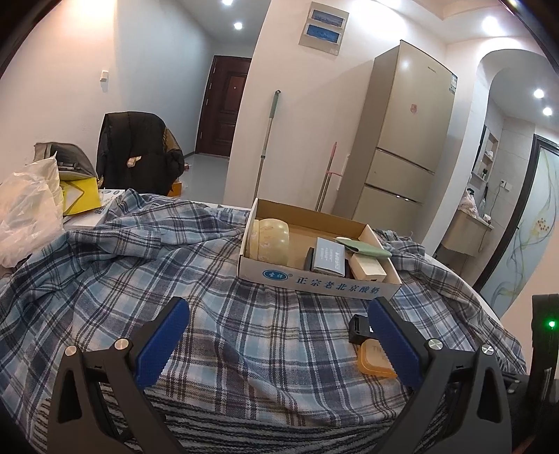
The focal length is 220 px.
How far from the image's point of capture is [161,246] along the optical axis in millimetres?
272

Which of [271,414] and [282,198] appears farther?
[282,198]

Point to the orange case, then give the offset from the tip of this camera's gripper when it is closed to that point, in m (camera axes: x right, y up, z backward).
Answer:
(374, 360), offset (0.099, -0.095, -0.051)

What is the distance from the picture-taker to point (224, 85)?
3.28m

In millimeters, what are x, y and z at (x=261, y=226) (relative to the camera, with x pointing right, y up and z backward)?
(-22, 12, -262)

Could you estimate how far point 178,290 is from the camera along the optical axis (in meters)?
0.23

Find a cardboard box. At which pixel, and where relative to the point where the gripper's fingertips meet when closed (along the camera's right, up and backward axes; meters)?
(335,285), offset (0.075, -0.030, -0.140)

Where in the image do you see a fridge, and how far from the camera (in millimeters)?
[402, 140], 1081 millimeters

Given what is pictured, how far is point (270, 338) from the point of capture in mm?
205

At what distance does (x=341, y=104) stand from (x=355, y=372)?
1733 mm

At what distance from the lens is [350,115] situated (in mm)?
1438

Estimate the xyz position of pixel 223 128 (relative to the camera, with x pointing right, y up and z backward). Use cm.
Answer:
(-108.8, 209.2, -370.6)

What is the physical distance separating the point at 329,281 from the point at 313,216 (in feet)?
0.59

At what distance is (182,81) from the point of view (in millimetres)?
2348

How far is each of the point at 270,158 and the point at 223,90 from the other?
2946 mm

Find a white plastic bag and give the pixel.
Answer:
[24,210]

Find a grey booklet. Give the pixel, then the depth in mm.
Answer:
(328,259), 300 mm

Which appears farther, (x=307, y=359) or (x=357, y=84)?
(x=357, y=84)

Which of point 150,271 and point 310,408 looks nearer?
point 310,408

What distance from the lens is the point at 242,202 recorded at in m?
1.80

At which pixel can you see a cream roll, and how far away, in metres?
(268, 243), 0.254 metres

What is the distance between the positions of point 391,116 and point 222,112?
3.50 meters

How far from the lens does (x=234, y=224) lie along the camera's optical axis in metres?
0.39
